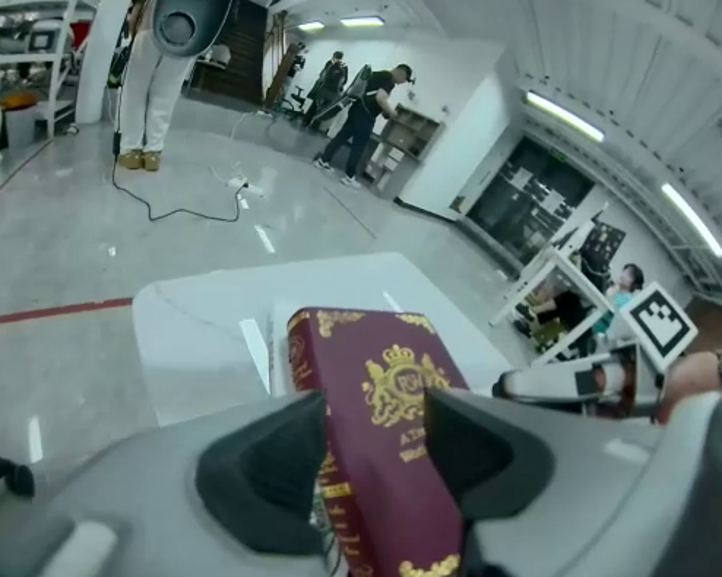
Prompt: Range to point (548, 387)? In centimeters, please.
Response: 13.7 cm.

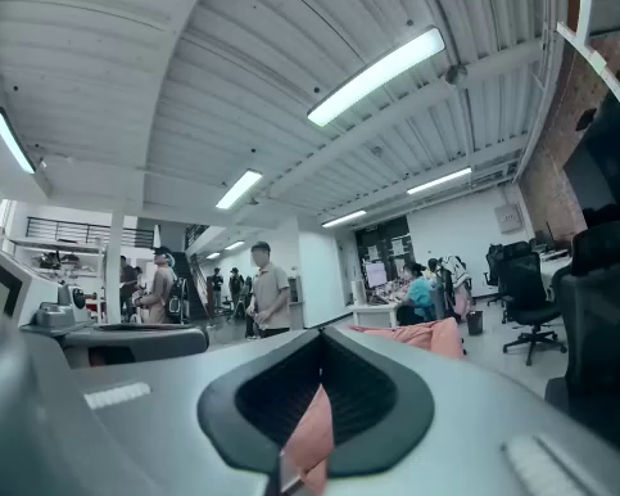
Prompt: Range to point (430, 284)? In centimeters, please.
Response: 214.1 cm.

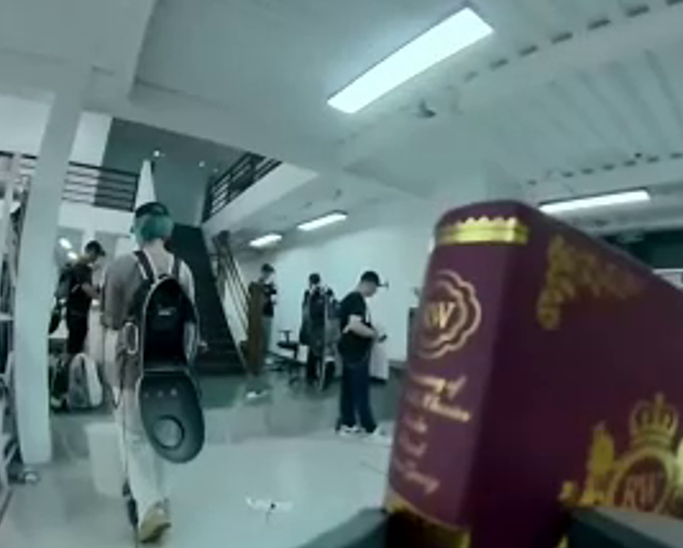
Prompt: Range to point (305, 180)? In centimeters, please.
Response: 476.4 cm.

